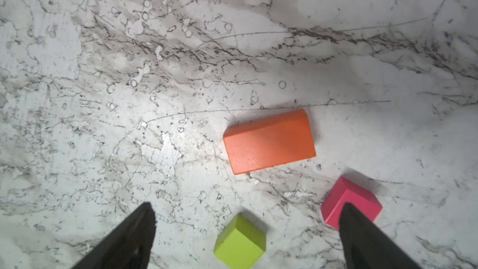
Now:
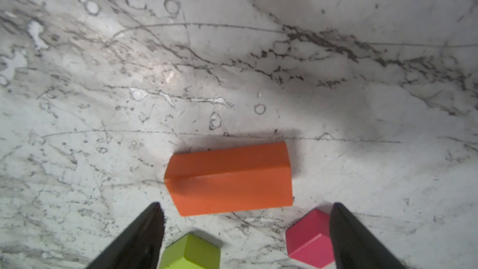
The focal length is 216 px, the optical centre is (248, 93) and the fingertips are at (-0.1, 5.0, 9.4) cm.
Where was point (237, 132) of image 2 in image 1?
[269, 105]
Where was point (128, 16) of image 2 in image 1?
[205, 35]
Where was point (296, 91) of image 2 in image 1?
[304, 68]
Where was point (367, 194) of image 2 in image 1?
[381, 156]
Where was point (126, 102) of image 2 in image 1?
[200, 89]
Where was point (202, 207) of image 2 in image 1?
[249, 165]
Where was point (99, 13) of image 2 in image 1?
[191, 36]
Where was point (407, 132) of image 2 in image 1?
[391, 91]
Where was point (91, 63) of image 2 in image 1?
[183, 66]
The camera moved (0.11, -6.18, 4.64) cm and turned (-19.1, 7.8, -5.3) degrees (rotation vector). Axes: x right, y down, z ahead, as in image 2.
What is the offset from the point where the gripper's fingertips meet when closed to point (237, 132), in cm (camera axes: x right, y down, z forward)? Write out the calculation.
Same point in image 1: (269, 105)
Lens distortion: small
Without the rotation = (269, 105) rotated by (19.1, -7.8, 5.3) degrees = (242, 32)
Disparity in y = 32 - 132 = -100 px
Pixels from centre = 32 - 93 = -61 px
Depth = (focal length · move down - pixels from centre · move ahead) / disparity = (216 · (-6.18) - (-61) · 4.64) / (-100) = (-1334.88 - (-283.04)) / (-100) = -1051.84 / (-100) = 10.5 cm
Right of the camera = (x - centre x) · depth / focal length = (237 - 248) · 10.5 / 216 = -0.5 cm
Down from the camera = (y - centre y) · depth / focal length = (132 - 93) · 10.5 / 216 = 1.9 cm
From the fingertips = (right, down, depth) - fingertips = (-0.5, 1.9, 10.5) - (-0.1, 5.0, 9.4) = (-0.4, -3.1, 1.1) cm
Would the fingertips close on that exact spot? no
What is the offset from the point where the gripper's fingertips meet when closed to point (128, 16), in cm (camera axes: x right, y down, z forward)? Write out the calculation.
Same point in image 1: (205, 35)
Lens distortion: small
Without the rotation = (205, 35) rotated by (19.1, -7.8, 5.3) degrees = (173, -64)
Disparity in y = -64 - 16 = -80 px
Pixels from centre = -64 - 93 = -157 px
Depth = (focal length · move down - pixels from centre · move ahead) / disparity = (216 · (-6.18) - (-157) · 4.64) / (-80) = (-1334.88 - (-728.48)) / (-80) = -606.4 / (-80) = 7.6 cm
Right of the camera ≈ -4.2 cm
Down from the camera ≈ -2.5 cm
From the fingertips = (right, down, depth) - fingertips = (-4.2, -2.5, 7.6) - (-0.1, 5.0, 9.4) = (-4.1, -7.5, -1.8) cm
Would the fingertips close on that exact spot? no
